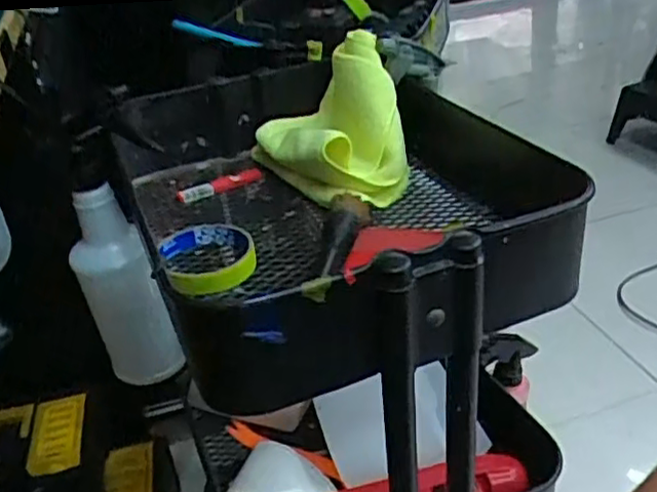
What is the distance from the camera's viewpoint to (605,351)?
1.316 metres

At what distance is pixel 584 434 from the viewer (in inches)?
49.91

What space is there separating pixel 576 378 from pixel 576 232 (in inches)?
34.89

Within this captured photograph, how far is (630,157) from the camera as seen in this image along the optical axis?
80.48 inches

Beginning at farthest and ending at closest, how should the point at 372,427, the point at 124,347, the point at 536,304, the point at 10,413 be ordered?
the point at 10,413, the point at 124,347, the point at 372,427, the point at 536,304

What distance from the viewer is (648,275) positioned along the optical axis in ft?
5.241

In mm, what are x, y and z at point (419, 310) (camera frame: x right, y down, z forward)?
(56, 40, 425)

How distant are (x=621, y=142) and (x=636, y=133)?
0.161 ft

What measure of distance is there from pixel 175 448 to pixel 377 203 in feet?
2.642

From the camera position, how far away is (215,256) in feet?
1.956

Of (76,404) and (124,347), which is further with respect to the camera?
(76,404)

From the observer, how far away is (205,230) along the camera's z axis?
23.84 inches

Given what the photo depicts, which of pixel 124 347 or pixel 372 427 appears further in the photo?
pixel 124 347

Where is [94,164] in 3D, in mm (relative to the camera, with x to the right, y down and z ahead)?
(-214, -75, 636)

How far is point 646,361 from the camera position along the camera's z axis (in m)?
1.350

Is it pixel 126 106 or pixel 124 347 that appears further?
pixel 124 347

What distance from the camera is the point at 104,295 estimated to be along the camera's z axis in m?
0.694

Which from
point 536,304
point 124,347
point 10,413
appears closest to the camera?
point 536,304

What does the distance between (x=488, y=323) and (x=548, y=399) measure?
0.863 meters

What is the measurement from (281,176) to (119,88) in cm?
17.7

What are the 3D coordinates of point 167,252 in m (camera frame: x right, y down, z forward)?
(-0.138, 0.006, 0.594)

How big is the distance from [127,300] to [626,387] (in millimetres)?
1008

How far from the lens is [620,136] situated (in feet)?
6.648
